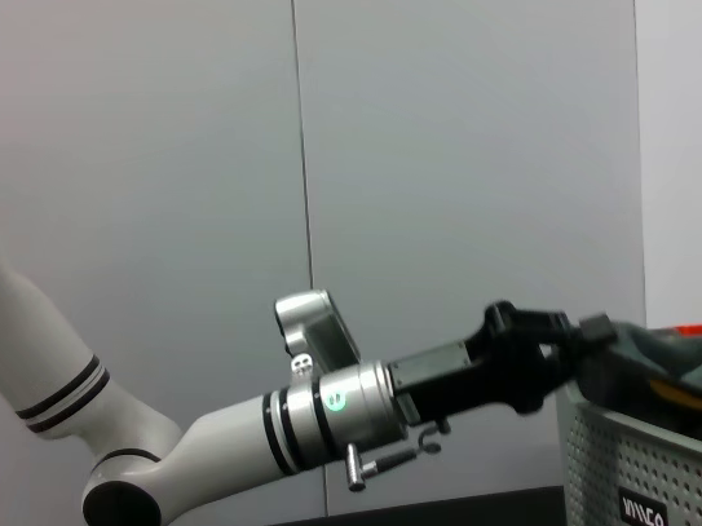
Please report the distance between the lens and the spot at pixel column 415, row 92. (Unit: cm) About 87.4 cm.
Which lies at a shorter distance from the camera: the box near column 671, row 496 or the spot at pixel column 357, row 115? The box near column 671, row 496.
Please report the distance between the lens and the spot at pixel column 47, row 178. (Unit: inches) About 31.9 in.
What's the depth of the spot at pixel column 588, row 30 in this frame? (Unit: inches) About 35.5 in.
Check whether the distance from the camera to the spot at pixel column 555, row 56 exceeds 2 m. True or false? False.
